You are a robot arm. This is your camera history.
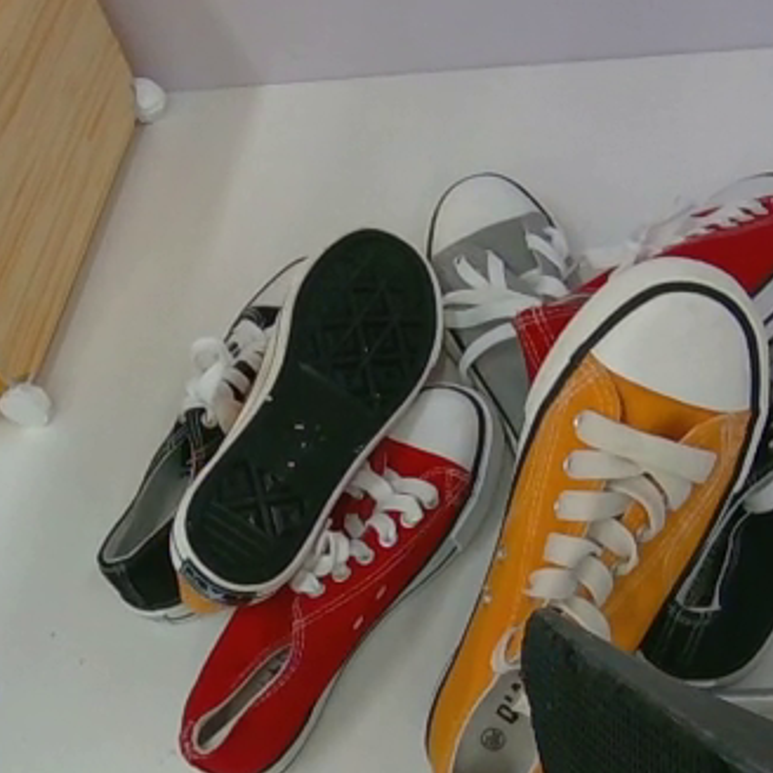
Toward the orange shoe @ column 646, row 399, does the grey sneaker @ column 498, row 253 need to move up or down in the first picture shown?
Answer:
Down
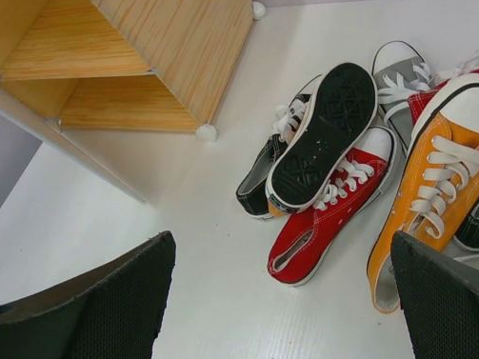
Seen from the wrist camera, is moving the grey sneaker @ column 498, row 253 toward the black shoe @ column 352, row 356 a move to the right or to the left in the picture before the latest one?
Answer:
Left
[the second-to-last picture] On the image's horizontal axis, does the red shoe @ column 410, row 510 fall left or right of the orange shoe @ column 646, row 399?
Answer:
Left
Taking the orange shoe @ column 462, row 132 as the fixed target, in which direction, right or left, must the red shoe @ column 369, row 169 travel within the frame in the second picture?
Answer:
Right
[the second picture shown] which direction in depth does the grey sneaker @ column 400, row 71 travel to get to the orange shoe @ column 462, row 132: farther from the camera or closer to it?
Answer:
Closer
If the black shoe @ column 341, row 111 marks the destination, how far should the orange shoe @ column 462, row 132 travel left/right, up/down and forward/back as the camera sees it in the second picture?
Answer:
Left by 3.5 inches, up by 1.9 inches, forward by 6.0 inches
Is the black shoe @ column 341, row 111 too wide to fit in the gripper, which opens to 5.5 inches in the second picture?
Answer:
No
